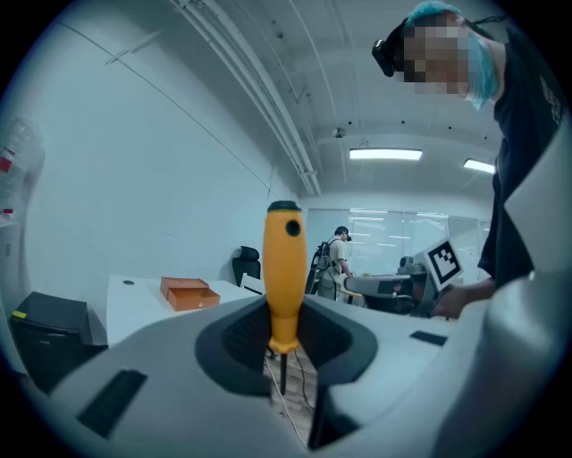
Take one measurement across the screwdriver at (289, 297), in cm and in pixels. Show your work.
Physical size ≈ 2.6 cm
Edges: (266, 297), (303, 297)
Apparent size = 303 - 266 = 37 px
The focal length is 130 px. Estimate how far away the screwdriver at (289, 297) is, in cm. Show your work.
Distance from the camera = focal length * physical size / apparent size = 130 * 2.6 / 37 = 9.1 cm
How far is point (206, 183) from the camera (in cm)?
119.4
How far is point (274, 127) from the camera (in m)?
1.57
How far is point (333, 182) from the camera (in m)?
3.09
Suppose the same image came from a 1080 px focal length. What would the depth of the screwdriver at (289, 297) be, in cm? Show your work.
Distance from the camera = focal length * physical size / apparent size = 1080 * 2.6 / 37 = 75.9 cm
